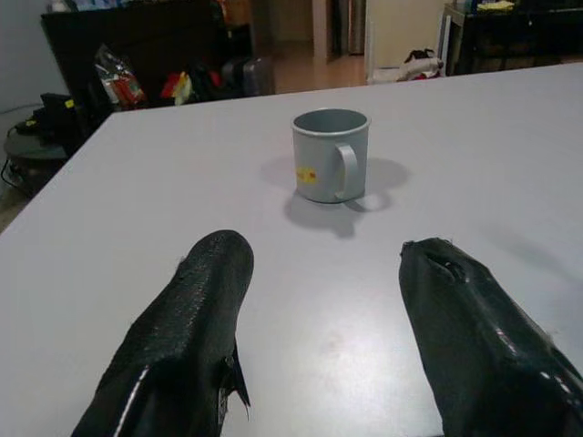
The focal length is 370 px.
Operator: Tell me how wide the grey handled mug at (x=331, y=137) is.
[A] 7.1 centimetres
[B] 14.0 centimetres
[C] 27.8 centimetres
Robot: A
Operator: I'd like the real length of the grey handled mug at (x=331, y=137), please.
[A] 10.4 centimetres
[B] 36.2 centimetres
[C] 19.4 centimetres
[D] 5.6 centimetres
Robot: A
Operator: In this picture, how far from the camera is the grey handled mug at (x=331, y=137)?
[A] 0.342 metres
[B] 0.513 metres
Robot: A
